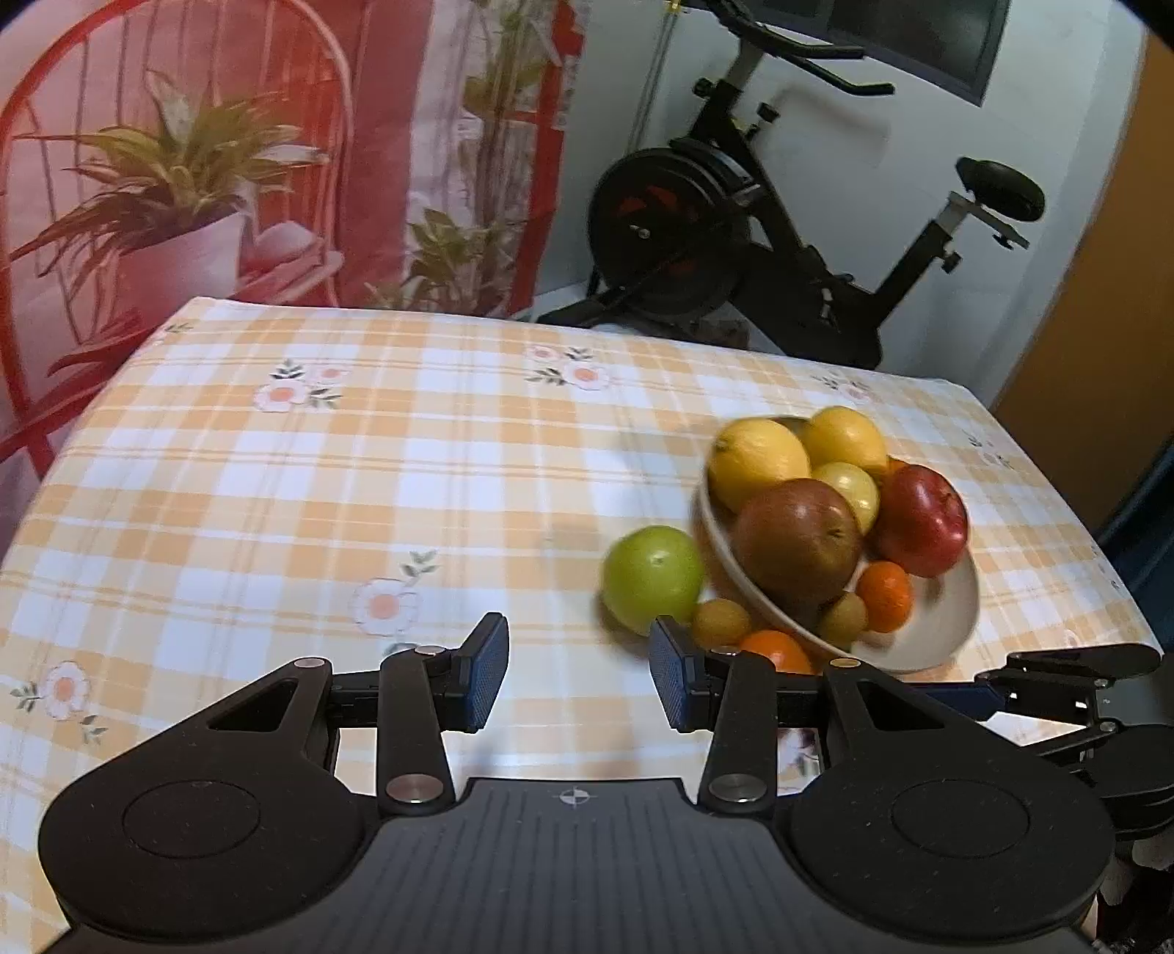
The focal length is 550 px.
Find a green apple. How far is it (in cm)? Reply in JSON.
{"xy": [654, 574], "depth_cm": 22.1}
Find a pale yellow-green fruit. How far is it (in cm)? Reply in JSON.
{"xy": [756, 455], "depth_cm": 26.8}
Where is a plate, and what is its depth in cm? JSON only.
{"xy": [943, 617], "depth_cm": 26.7}
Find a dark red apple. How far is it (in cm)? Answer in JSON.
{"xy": [923, 525], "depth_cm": 25.8}
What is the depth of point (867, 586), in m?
0.25
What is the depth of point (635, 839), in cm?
5.2
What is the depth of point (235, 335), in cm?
35.5
